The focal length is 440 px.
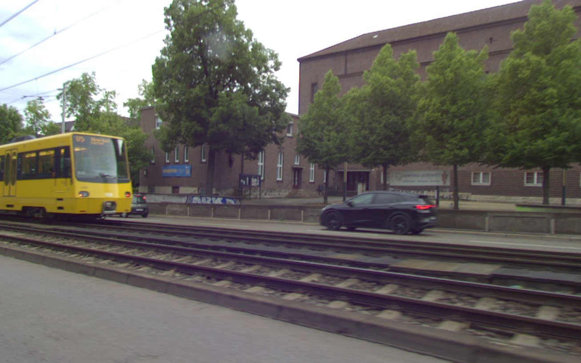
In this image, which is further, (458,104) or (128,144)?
(458,104)

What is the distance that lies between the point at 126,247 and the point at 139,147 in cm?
712

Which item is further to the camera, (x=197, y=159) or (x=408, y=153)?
(x=197, y=159)

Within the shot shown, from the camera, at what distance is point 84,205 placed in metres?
15.1

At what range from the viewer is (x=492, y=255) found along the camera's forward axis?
369 inches

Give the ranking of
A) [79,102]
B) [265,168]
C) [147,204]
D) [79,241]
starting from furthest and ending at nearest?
[79,102]
[265,168]
[147,204]
[79,241]

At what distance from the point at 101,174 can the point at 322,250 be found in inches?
377

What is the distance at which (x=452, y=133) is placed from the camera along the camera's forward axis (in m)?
26.8

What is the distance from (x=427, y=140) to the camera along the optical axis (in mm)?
27870

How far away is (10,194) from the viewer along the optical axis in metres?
18.9

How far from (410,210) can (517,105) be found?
12.5 metres

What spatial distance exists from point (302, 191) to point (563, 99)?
26.9m

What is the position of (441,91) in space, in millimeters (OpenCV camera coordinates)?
(9561, -5614, 29231)

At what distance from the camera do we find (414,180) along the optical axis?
30.4m

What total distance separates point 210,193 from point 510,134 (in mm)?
19528

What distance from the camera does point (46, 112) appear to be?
54239 mm

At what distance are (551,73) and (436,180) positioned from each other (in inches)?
337

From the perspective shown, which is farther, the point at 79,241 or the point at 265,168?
the point at 265,168

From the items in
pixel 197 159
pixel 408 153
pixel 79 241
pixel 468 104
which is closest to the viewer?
pixel 79 241

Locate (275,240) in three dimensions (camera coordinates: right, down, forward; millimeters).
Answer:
(-433, 1623, 12516)

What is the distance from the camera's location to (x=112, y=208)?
50.4 feet

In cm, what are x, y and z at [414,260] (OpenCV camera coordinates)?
(218, 137, 807)

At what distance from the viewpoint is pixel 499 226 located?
689 inches
